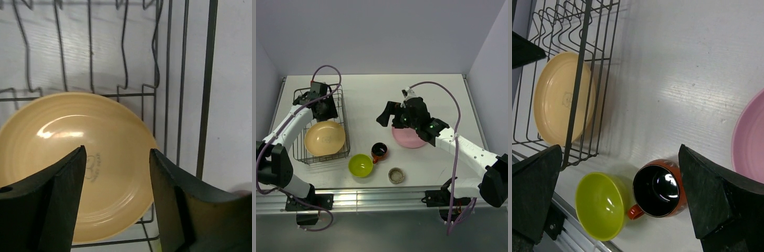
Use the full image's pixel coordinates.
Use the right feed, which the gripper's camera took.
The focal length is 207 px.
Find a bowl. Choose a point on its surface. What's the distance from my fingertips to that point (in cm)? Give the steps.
Where the fingertips would meet: pixel (619, 150), depth ~ 14.9 cm
Bowl: pixel (602, 204), depth ~ 38.4 cm
Ahead = object depth - fingertip depth = 38.4 - 14.9 = 23.5 cm
Right of the fingertips ~ -4.0 cm
Down from the fingertips ~ 13.0 cm
Total distance = sqrt(ahead**2 + right**2 + down**2) = sqrt(23.5**2 + (-4.0)**2 + 13.0**2) = 27.2 cm
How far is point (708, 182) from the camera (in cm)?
9.4
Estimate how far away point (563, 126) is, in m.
0.453
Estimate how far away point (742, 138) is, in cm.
26.4
